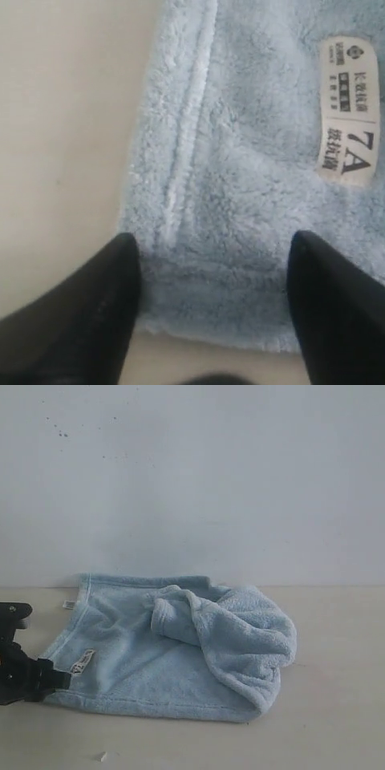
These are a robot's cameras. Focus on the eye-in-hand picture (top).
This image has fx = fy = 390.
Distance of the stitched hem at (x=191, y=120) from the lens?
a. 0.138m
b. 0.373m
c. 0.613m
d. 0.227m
a
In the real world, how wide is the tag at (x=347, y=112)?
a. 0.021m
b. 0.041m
a
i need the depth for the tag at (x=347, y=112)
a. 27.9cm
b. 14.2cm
b
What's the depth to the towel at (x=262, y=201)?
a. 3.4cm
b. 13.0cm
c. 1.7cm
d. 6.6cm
b
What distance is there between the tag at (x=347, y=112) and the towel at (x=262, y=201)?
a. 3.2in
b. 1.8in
b
